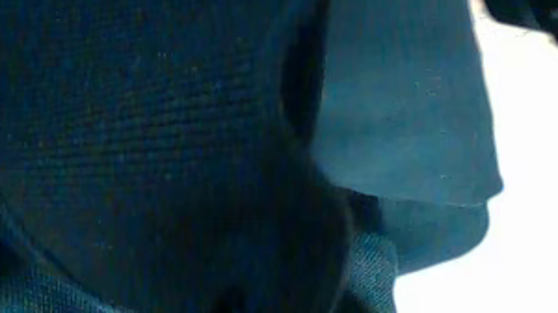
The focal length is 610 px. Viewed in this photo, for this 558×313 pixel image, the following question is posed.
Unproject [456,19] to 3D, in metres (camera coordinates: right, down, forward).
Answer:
(0.050, -0.038, 0.168)

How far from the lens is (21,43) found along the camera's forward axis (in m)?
0.141

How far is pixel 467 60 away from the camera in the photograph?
173 mm

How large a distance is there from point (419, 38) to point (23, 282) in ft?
0.412

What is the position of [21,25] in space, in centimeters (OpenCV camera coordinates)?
(-6.1, -3.1, 14.0)

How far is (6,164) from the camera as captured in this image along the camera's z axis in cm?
14.7

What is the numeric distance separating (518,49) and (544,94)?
0.017m

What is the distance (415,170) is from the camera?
0.591ft

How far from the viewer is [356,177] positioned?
0.178 metres

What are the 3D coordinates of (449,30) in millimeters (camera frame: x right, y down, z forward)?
(48, -35, 168)

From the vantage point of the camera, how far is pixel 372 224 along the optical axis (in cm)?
19.1

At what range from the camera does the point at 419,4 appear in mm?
163

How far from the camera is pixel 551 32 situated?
0.076m

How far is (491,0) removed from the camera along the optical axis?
83 mm
